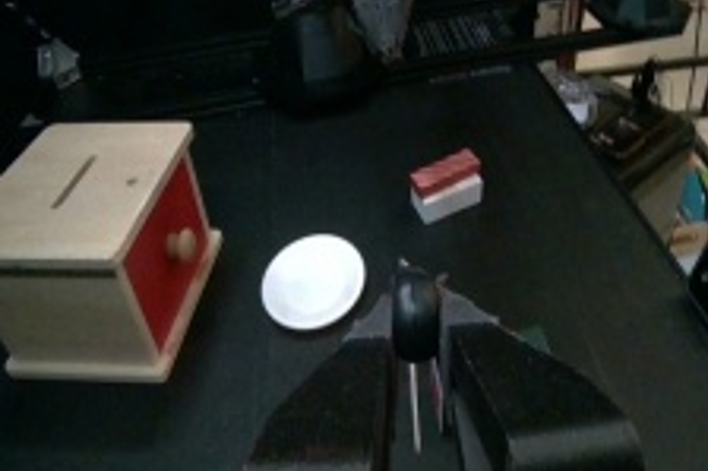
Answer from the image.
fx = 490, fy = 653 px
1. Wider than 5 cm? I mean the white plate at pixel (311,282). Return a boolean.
true
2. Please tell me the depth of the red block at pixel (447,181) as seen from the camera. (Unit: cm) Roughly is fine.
Estimated at 53 cm.
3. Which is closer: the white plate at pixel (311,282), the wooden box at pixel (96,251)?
Should be the wooden box.
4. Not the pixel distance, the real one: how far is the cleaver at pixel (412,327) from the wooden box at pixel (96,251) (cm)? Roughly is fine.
Around 32 cm.
